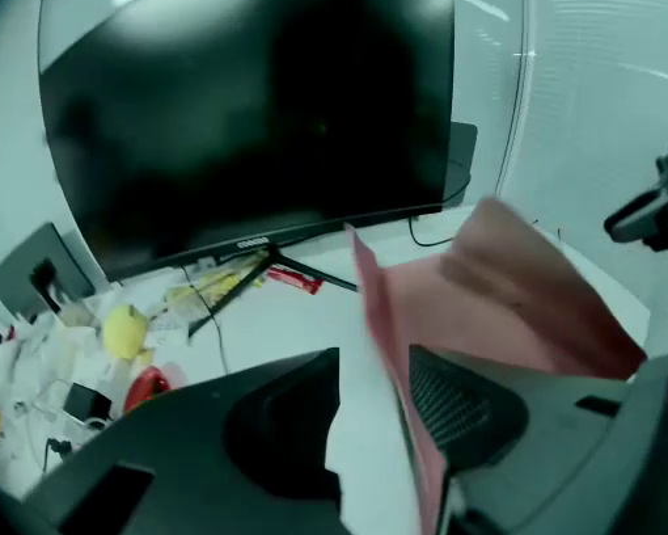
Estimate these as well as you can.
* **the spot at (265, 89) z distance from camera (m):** 0.21
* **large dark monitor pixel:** (250, 102)
